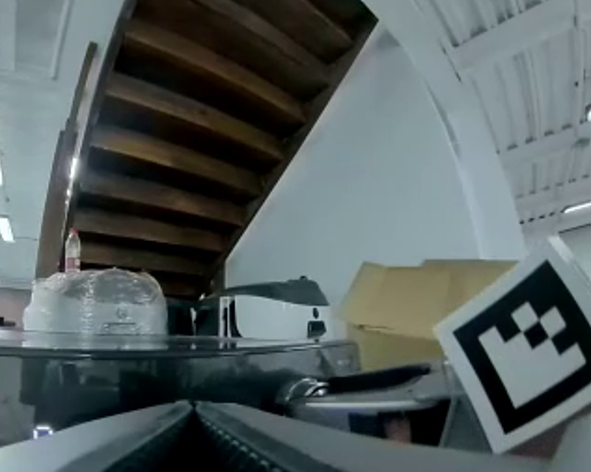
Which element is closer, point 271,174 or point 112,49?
point 112,49

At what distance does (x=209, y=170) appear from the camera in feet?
5.492

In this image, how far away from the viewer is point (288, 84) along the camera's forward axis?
1664mm

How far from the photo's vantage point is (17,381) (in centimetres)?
8.2

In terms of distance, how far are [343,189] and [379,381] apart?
63.32 inches

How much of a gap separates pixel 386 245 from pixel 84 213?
1.761 meters

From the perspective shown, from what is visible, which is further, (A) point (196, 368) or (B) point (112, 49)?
(B) point (112, 49)

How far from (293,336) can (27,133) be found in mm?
2648

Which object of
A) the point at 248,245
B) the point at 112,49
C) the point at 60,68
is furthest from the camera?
the point at 248,245

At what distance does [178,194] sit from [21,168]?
2.051 metres

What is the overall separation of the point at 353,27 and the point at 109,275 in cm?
190.4

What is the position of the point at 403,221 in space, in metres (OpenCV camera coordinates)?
(0.553, -0.079, 1.514)

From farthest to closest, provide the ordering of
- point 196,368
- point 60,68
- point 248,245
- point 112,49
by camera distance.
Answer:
point 248,245
point 60,68
point 112,49
point 196,368

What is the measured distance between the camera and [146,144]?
1362 mm

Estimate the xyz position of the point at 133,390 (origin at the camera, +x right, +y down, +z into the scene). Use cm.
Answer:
(-8.0, 8.2, 11.6)

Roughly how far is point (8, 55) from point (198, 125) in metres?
1.221

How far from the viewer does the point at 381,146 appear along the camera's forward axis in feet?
5.395

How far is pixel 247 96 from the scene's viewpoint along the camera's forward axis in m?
1.512

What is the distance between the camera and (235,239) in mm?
2141

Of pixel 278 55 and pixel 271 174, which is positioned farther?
pixel 271 174

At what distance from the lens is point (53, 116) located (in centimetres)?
160.7

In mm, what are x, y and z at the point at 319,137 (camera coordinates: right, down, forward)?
(178, -651, 1920)

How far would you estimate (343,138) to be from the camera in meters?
1.802
